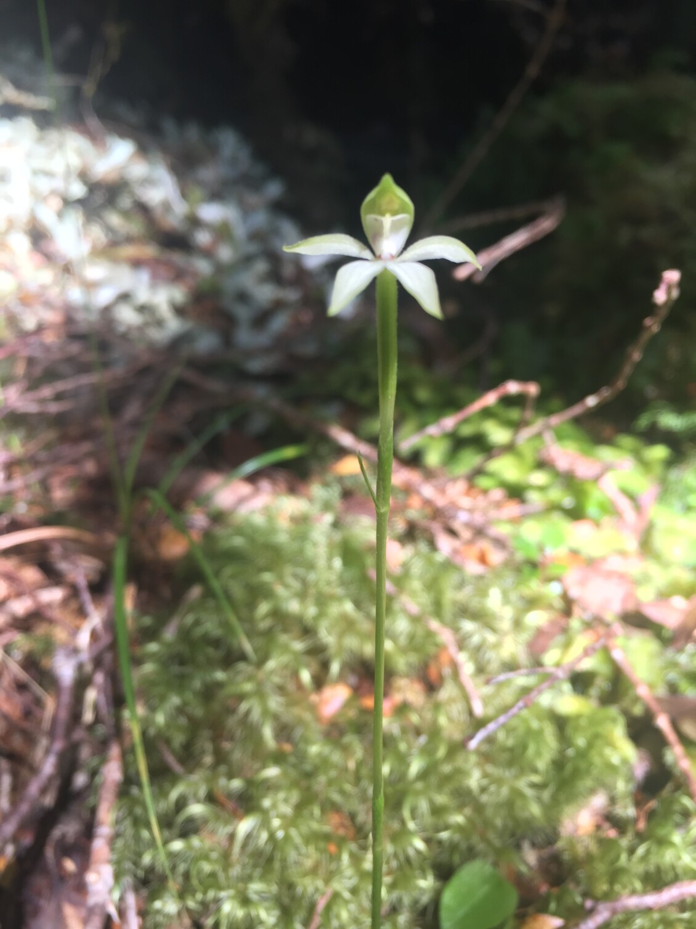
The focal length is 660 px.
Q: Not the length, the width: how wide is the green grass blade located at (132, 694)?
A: 0.2 centimeters.
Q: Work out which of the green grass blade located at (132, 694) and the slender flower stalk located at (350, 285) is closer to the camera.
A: The slender flower stalk.
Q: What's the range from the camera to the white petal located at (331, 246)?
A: 6.8 centimeters.
